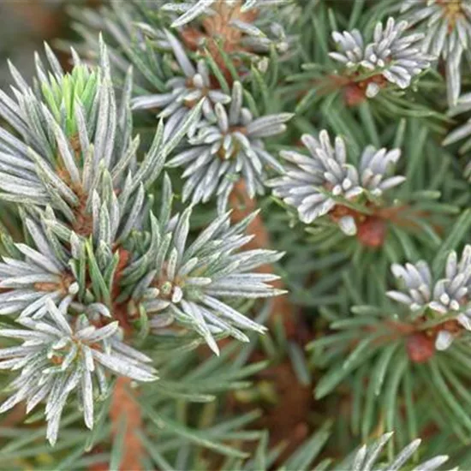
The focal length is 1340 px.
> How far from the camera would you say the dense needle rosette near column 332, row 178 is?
I'd say 0.223 m.
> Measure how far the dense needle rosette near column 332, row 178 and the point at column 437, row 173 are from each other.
It's about 0.031 m.
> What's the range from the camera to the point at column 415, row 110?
0.225 m.
